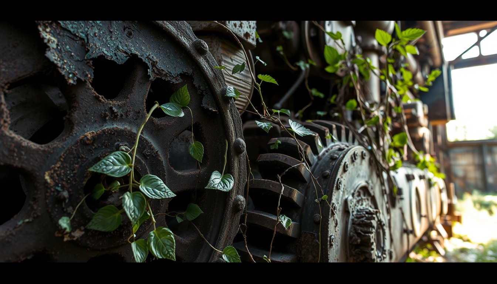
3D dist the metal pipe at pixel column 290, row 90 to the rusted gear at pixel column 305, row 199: 50.8 centimeters
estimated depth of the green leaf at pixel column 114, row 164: 57.3 centimeters
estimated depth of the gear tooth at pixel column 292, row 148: 96.9 centimeters
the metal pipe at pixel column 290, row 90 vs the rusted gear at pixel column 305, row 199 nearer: The rusted gear
